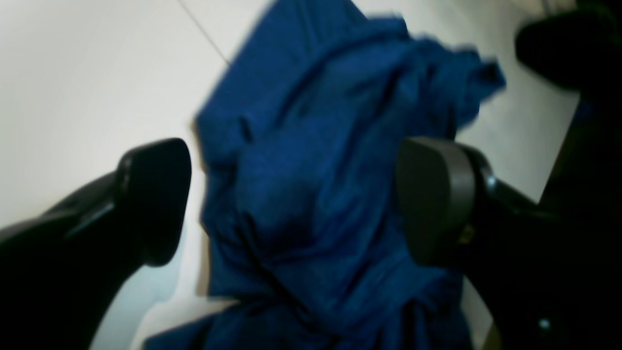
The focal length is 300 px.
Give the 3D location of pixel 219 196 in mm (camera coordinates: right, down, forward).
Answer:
(-56, 13, 182)

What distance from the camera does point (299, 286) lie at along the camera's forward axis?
0.17 m

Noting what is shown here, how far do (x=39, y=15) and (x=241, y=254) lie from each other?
0.577 ft

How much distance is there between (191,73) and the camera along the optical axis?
191mm

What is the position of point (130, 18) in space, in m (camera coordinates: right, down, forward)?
(-0.112, -0.097, 0.181)

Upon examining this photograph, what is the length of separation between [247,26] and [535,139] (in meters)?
0.32

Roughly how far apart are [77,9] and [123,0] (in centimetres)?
2.6

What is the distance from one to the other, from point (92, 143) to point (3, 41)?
0.229 ft

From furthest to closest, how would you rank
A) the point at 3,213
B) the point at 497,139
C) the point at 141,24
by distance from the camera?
the point at 497,139 → the point at 141,24 → the point at 3,213

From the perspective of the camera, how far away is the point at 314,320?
173 millimetres

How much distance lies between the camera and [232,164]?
0.19 metres

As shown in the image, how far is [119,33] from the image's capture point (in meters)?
0.18

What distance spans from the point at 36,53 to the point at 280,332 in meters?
0.20

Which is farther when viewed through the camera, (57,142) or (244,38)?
(244,38)

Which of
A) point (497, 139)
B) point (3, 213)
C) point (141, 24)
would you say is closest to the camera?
point (3, 213)

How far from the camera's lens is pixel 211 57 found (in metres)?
0.20

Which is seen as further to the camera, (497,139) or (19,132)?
(497,139)

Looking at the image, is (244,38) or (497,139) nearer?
(244,38)

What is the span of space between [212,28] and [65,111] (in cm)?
10.4

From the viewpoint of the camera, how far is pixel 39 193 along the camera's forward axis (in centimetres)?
14.5

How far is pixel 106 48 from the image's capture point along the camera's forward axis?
17.2cm

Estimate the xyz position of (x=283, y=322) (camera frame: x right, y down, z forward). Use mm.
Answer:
(-15, 83, 170)

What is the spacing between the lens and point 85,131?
0.16m
